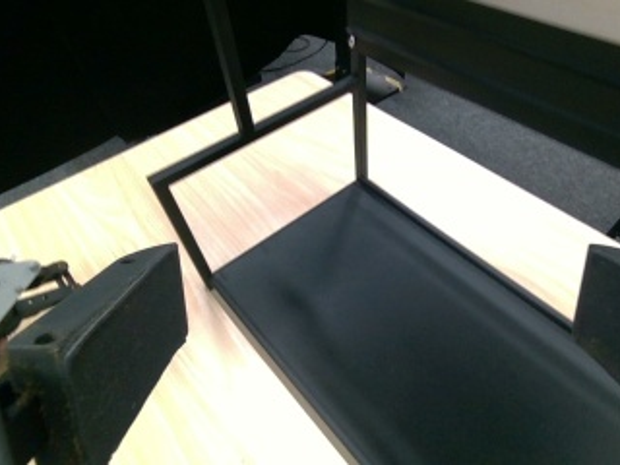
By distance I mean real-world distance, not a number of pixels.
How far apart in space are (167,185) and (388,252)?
20.1cm

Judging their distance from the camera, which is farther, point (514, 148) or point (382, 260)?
point (514, 148)

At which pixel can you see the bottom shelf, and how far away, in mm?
(434, 340), 329 mm

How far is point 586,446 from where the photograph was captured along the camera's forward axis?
26.8 cm

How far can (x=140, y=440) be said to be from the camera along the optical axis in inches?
12.39

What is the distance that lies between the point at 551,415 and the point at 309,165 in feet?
1.130

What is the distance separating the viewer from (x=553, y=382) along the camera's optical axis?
29.6 cm

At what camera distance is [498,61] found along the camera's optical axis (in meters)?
0.217

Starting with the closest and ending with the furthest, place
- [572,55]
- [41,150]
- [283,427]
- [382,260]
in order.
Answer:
[572,55], [283,427], [382,260], [41,150]

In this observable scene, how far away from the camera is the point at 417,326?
33.9cm

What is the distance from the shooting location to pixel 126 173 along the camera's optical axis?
20.67 inches

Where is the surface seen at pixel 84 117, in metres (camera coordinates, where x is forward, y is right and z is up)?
(1.203, -0.619, 0.318)

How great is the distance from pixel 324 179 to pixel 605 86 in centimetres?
32.2

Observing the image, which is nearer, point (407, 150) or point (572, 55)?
point (572, 55)

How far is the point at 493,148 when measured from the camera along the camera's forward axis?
1.595 meters

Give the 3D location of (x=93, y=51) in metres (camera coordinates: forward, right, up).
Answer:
(1.118, -0.552, 0.466)

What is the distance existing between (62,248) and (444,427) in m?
0.403

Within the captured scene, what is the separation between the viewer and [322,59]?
1.756m
